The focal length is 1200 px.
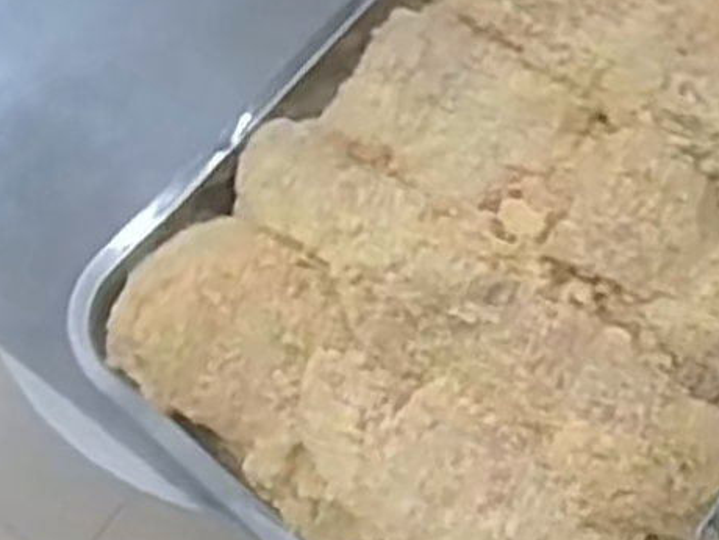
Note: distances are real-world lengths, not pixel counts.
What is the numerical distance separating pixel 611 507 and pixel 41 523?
1158 mm

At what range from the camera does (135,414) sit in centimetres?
52.2

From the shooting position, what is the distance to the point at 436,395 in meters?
0.457

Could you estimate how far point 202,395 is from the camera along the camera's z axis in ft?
1.664

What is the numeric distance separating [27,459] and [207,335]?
107.7cm

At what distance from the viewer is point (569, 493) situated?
440 millimetres

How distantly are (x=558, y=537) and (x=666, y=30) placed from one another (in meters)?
0.213

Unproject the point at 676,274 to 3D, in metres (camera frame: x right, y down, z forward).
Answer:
(0.121, 0.002, 0.452)

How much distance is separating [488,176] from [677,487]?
142mm

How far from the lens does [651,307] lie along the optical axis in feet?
1.490

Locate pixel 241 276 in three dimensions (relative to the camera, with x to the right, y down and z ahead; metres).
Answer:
(-0.048, 0.003, 0.508)

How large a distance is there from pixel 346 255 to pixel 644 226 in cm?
12.3

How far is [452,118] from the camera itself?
0.514 m

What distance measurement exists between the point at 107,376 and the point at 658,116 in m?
0.256

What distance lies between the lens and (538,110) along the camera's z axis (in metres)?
0.495

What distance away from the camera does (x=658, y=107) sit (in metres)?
0.460

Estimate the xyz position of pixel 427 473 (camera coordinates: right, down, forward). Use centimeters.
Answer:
(2.6, 7.7, 44.7)

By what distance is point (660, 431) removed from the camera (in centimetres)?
43.6
